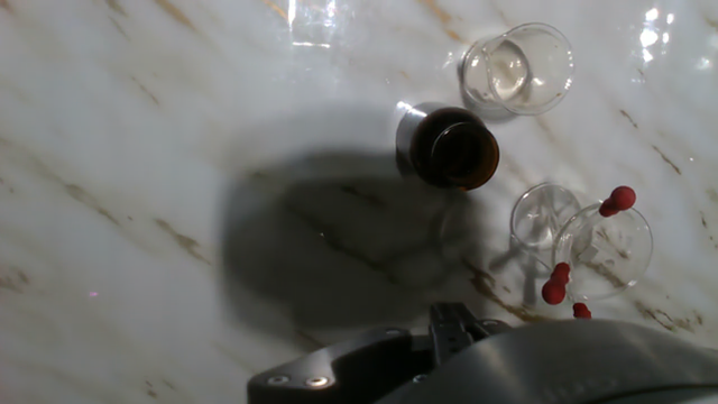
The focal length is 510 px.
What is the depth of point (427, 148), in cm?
32.2
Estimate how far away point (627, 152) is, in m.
0.430
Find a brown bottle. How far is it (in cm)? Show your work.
Location: (447, 146)
Edge pixels: (444, 187), (451, 106)
Size in pixels = √((451 − 444)² + (187 − 106)²) = 81 px
Actual size ≈ 5.3 cm
Distance = focal length × actual size ÷ size in pixels = 510 × 5.3 ÷ 81 = 33.4 cm
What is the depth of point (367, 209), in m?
0.420
